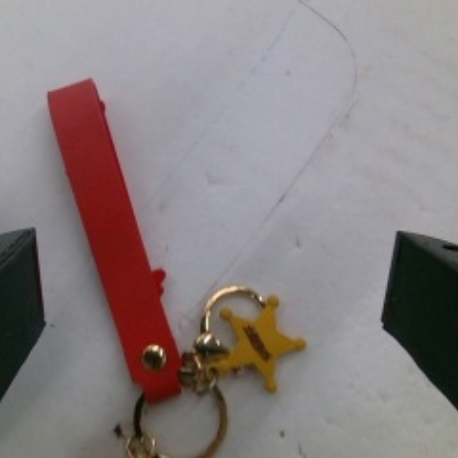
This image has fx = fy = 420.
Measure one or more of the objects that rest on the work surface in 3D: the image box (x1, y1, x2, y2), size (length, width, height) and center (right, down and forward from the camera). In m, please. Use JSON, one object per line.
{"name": "red strap keychain", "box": [48, 80, 181, 403], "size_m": [0.105, 0.019, 0.015], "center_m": [-0.037, 0.003, 0.133]}

